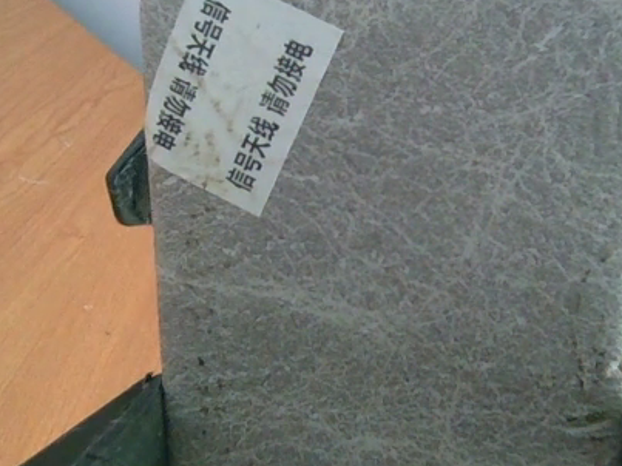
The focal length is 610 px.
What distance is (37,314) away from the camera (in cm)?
44.3

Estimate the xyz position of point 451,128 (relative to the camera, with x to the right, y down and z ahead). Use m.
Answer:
(0.016, -0.012, 0.069)

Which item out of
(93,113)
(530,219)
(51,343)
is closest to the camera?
(530,219)

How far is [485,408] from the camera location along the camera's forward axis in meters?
0.075

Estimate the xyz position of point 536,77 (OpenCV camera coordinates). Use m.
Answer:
(0.026, -0.018, 0.066)

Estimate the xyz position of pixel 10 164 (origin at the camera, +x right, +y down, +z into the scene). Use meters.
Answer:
(-0.241, -0.056, 0.510)

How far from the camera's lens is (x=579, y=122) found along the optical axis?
0.216 ft

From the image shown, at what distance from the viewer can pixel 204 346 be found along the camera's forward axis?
0.081 m

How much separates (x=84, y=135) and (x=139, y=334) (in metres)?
0.217

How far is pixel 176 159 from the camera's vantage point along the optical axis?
7.6cm

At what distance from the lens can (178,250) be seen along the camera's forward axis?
79mm

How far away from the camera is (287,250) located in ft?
0.248

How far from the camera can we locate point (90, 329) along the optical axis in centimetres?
46.5

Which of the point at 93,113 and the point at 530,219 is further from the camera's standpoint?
the point at 93,113

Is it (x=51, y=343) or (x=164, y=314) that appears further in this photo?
(x=51, y=343)

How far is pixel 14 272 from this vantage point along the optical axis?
450mm

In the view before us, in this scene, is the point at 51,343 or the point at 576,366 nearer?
the point at 576,366

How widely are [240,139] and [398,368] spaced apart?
3.4 cm

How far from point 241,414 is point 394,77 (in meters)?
0.047

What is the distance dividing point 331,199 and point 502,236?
0.021 meters

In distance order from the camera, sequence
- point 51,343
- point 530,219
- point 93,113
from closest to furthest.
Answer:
point 530,219 < point 51,343 < point 93,113

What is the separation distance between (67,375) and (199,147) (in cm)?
39.8

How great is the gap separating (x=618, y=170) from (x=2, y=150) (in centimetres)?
53.1
